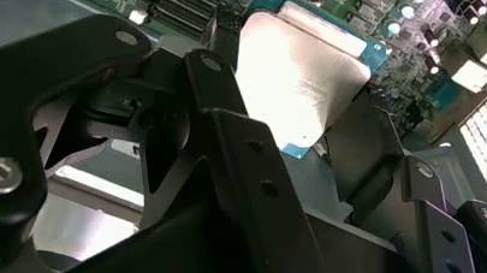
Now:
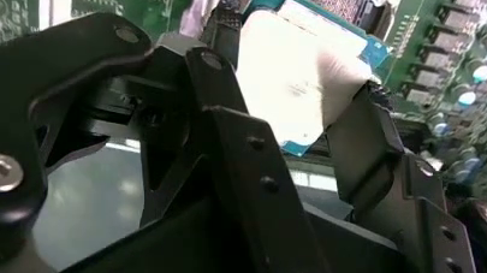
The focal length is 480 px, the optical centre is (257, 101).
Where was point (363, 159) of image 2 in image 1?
on the gripper
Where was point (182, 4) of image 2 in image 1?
out of view
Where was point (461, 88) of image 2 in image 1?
[378, 37]
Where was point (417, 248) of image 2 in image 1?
on the gripper
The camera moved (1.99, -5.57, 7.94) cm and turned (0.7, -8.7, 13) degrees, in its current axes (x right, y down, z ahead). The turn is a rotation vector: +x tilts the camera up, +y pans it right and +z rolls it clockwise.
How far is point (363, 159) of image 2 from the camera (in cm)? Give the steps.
In image 1: it moves with the camera, so can't triangulate
Depth by eye ≈ 13.4 cm
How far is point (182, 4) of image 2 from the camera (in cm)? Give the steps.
In image 1: out of view, so can't triangulate
Depth by eye ≈ 21.2 cm
